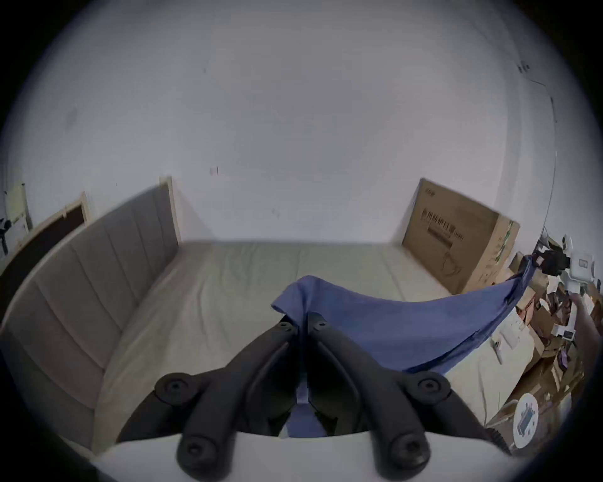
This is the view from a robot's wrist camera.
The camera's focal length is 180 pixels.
Q1. Q: distance between the surface at (378, 249) and the surface at (168, 140)? Reply in plain English.
A1. The distance separating the surface at (378, 249) and the surface at (168, 140) is roughly 1381 mm.

Q2. Report the point-to-point distance between the surface at (273, 87) and the surface at (458, 246). Reply in plain English.
A2. The distance of the surface at (273, 87) from the surface at (458, 246) is about 1240 mm.

Q3. Where along the depth axis is the surface at (378, 249), counting from the camera? Reply in plain English.
A3. The z-distance from the camera to the surface at (378, 249) is 1073 mm.

